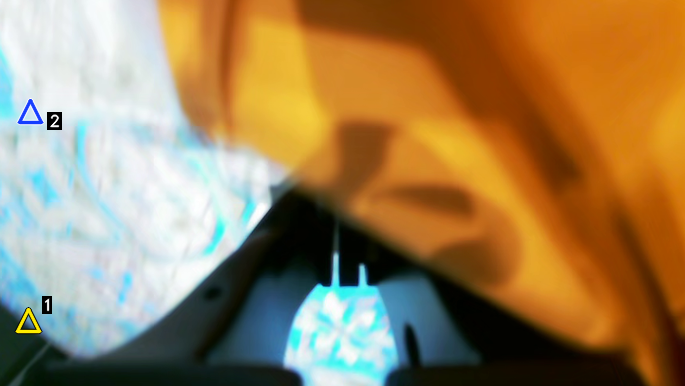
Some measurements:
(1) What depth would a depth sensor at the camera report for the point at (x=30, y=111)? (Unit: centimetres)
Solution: Approx. 17.2 centimeters
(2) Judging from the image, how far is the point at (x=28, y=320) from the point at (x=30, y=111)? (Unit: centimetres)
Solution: Approx. 39.1 centimeters
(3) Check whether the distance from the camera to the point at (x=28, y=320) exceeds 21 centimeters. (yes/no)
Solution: Yes
